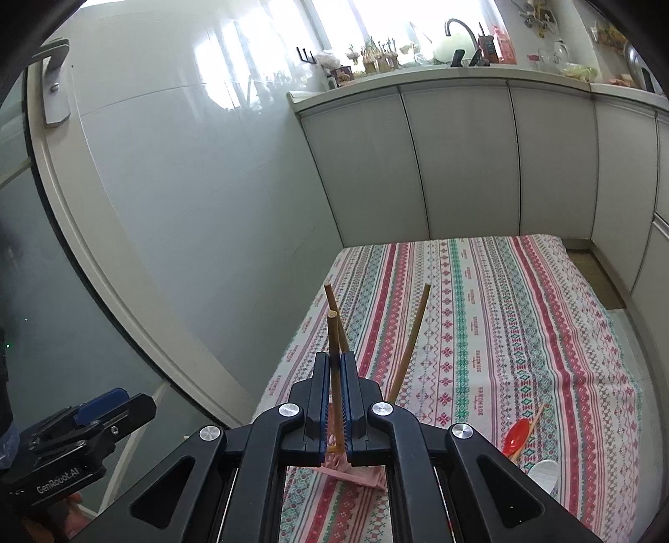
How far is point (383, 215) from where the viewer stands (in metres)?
1.04

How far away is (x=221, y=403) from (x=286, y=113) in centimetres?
93.4

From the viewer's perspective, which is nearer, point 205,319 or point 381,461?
point 381,461

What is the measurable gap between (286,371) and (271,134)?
0.72 meters

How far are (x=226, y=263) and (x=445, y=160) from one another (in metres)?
0.81

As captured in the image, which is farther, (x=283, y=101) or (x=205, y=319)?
(x=283, y=101)

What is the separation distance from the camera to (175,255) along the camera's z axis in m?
0.44

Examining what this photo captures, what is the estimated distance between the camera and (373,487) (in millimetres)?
239

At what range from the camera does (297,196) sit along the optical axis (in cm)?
85.3

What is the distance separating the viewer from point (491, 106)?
593 millimetres

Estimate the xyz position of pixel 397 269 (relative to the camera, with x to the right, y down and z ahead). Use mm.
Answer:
(137, -54, 562)

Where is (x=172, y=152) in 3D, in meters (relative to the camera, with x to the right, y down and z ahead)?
(-0.345, -0.297, 0.402)

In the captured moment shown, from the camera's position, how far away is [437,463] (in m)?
0.06

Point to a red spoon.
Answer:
(519, 435)

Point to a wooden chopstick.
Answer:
(333, 346)

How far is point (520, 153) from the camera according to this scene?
0.66 m

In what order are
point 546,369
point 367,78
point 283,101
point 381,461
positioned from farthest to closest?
point 367,78 > point 283,101 > point 546,369 > point 381,461

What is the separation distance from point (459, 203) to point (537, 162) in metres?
0.39

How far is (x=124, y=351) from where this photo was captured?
251 mm

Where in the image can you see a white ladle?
[543,472]
